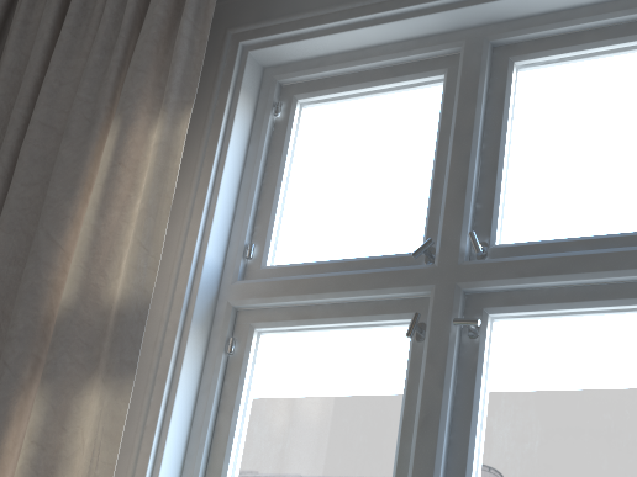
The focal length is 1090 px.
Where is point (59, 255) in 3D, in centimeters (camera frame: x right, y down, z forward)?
(-49, 3, 211)

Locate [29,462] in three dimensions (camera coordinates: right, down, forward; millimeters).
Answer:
(-499, 389, 1903)

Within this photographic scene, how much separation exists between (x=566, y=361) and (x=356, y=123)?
77 cm

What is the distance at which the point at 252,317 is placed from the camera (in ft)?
7.47

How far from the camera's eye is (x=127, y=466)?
6.91 feet

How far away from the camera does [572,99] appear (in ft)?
7.05

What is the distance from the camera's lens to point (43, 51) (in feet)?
8.09

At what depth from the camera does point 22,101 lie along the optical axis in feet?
7.90

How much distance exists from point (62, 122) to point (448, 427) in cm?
104

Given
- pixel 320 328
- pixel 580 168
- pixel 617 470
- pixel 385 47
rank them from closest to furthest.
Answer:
pixel 617 470
pixel 580 168
pixel 320 328
pixel 385 47

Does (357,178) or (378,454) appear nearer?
(378,454)

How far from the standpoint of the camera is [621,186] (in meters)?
2.00

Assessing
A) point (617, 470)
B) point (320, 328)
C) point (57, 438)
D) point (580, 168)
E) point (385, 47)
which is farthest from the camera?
point (385, 47)

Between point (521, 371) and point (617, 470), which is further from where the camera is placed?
point (521, 371)

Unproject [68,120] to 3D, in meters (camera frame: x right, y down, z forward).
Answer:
(-0.50, -0.24, 2.26)

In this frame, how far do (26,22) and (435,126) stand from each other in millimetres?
984

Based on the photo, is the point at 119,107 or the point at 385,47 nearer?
the point at 119,107

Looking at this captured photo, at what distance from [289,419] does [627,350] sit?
678 millimetres

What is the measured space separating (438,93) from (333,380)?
66cm

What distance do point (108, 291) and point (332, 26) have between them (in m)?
0.77

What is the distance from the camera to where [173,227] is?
2.34m

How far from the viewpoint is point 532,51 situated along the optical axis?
222 cm

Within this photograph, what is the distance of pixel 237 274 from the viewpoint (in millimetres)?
2321
